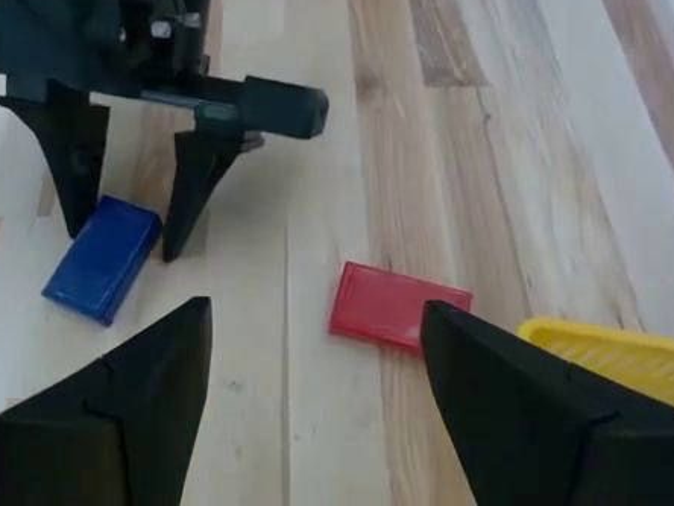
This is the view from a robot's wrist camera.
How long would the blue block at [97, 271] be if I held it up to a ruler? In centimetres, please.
6.2 cm
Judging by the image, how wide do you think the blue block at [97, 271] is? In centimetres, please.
3.7 cm
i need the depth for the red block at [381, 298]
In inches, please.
9.3 in
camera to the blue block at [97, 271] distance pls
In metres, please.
0.251 m
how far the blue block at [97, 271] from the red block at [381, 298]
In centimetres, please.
14.3 cm
